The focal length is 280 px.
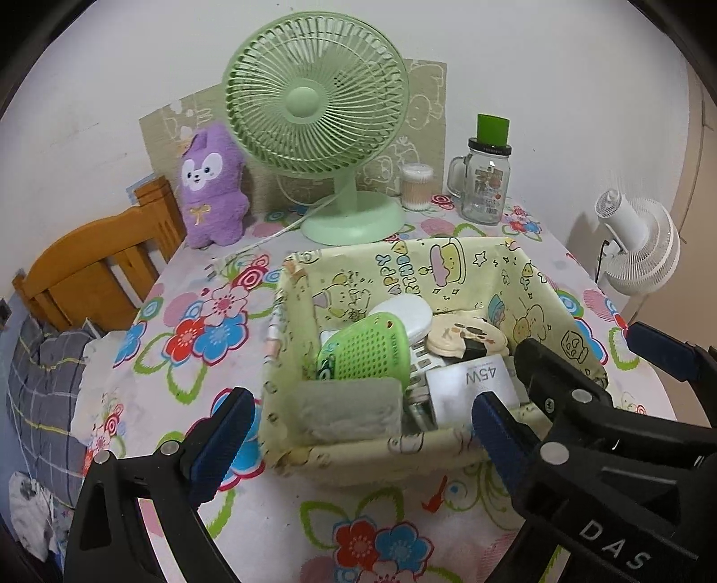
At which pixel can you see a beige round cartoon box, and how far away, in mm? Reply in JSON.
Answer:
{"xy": [466, 337], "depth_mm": 214}

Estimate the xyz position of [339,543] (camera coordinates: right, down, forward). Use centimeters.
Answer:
(-1.6, 16.2, 14.4)

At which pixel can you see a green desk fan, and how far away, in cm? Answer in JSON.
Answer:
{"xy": [309, 108], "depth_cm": 22.0}

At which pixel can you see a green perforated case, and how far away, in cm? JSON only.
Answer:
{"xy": [368, 354], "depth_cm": 19.6}

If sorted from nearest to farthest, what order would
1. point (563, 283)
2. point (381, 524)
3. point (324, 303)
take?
point (381, 524) → point (324, 303) → point (563, 283)

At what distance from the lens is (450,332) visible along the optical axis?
0.219 metres

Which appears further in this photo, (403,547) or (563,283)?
(563,283)

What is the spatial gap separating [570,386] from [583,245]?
0.898 m

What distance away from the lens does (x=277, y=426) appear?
0.387 feet

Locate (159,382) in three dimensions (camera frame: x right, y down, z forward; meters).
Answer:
(-0.228, 0.078, 0.244)

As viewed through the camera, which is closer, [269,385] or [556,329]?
[269,385]

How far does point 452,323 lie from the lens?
241 mm

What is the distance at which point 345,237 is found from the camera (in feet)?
1.300

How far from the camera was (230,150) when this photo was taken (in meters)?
0.367

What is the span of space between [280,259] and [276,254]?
17 millimetres

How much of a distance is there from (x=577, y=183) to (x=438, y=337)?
69.7 centimetres

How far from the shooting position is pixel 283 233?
440 millimetres

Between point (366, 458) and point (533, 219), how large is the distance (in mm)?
536

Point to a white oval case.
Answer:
(403, 314)

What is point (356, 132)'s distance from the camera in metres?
0.253

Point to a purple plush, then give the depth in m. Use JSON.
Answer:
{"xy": [211, 189], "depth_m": 0.372}

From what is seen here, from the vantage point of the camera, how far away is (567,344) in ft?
0.480

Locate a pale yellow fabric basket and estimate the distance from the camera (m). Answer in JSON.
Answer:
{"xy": [395, 449], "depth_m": 0.104}
